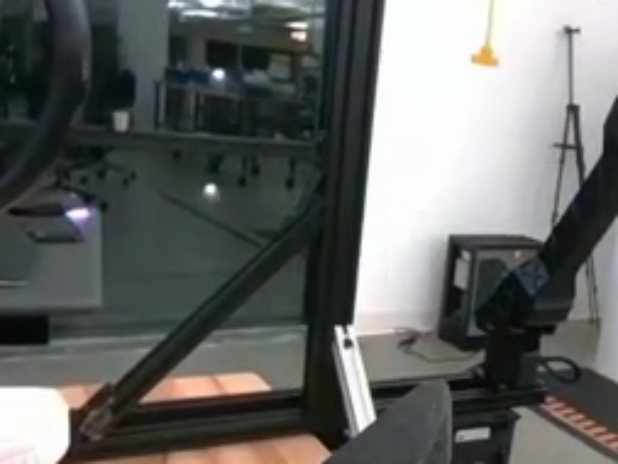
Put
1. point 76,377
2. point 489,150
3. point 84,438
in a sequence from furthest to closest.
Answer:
point 489,150 > point 76,377 > point 84,438

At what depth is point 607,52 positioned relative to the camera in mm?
3451

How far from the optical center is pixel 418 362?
3325 mm

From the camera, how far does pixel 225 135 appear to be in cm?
326.8

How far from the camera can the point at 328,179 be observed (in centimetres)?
76.0

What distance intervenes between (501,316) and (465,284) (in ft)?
8.871

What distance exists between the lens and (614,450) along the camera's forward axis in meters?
2.542

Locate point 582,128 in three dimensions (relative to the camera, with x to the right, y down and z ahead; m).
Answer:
(1.251, -0.482, 3.501)

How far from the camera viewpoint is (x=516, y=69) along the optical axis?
3.423 metres

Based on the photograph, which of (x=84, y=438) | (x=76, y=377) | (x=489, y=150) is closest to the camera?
(x=84, y=438)

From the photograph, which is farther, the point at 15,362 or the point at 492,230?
the point at 492,230

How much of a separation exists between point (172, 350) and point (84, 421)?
94 millimetres

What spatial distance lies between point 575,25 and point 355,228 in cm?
301.9

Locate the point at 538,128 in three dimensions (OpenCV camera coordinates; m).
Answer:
(1.035, -0.472, 3.482)

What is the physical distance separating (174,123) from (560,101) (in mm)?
1650

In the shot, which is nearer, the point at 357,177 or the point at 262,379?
the point at 357,177

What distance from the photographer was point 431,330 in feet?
11.828

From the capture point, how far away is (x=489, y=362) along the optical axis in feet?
2.983

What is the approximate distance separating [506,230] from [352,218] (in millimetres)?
2909

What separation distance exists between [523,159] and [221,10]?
141.6 centimetres

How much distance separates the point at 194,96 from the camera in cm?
321.9

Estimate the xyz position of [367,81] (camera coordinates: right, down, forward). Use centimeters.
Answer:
(5.7, -13.9, 74.7)

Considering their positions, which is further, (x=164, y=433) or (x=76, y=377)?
(x=76, y=377)
